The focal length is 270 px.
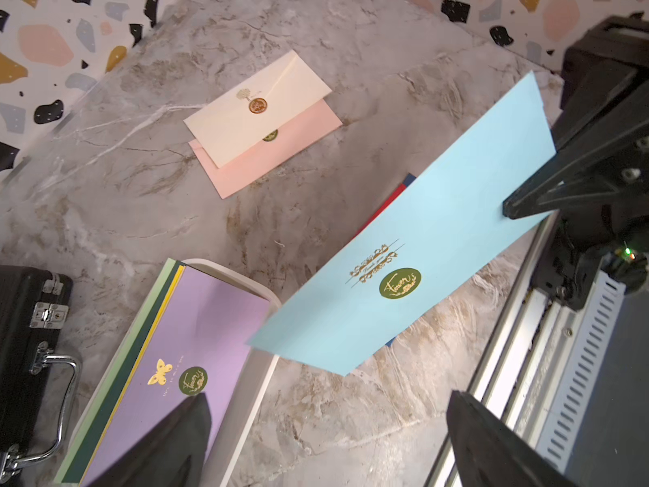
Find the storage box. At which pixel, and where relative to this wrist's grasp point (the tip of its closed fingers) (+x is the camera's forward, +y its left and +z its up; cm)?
[264,379], offset (19.5, 6.5, -8.3)

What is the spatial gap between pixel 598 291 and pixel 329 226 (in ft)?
1.280

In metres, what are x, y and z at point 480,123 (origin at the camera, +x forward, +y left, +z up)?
(0.127, -0.072, 0.052)

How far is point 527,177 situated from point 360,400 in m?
0.296

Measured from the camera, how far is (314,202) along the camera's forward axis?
1.353 ft

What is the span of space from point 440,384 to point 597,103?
1.027ft

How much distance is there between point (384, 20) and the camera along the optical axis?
51.2 centimetres

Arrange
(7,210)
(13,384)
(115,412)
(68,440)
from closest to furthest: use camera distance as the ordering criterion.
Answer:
(115,412)
(13,384)
(68,440)
(7,210)

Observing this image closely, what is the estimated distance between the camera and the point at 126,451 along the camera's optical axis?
0.271 m

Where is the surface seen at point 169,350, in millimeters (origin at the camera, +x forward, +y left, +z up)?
(296, 168, -110)

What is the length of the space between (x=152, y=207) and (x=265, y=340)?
1.100ft

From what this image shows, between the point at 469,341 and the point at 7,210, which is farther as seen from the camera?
the point at 7,210

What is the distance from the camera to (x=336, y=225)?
40.3 cm

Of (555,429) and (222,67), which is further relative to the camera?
(222,67)

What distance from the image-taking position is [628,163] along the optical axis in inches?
5.84

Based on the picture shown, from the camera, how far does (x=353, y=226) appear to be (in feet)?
1.323

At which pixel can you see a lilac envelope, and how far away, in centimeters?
(205, 332), 31.4 centimeters

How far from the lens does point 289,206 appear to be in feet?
1.347

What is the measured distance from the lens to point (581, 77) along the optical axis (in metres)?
0.162
